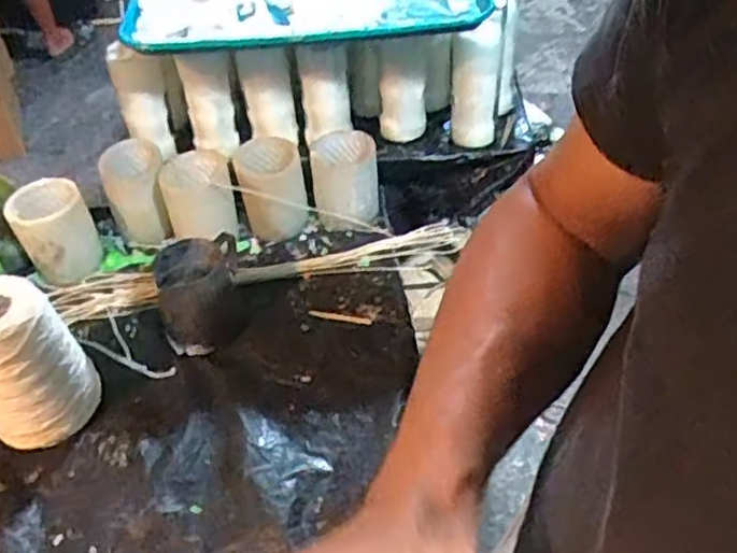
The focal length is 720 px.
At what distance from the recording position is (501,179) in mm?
1055

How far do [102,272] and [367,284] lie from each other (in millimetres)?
359

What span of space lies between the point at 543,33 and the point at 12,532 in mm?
2491

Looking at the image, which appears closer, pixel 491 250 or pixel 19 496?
pixel 491 250

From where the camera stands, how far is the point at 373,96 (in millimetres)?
1077

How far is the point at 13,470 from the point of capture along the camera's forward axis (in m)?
0.795

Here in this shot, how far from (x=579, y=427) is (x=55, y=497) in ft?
2.065

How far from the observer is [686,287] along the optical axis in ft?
0.844

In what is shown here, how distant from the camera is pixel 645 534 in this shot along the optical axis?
0.269 meters

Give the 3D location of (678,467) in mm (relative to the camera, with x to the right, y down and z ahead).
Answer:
(112, 69, 259)

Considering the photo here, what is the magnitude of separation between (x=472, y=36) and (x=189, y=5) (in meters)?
0.352

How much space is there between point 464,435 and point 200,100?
2.457ft

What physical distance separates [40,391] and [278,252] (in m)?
0.358

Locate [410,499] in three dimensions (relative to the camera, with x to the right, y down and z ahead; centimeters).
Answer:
(1.8, 9.3, 30.0)

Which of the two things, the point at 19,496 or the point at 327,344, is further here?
the point at 327,344

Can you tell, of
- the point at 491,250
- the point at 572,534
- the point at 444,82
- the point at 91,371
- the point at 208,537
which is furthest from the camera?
the point at 444,82

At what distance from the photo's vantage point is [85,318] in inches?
36.20

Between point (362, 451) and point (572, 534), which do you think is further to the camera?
point (362, 451)

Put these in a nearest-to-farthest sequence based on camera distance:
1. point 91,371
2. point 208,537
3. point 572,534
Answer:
point 572,534, point 208,537, point 91,371

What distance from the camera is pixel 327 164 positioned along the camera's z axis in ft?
3.108

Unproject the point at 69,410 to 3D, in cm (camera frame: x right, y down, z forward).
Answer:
(-33.1, 14.8, 79.3)

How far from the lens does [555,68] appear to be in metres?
2.594

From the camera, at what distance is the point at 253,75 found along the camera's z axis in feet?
3.125
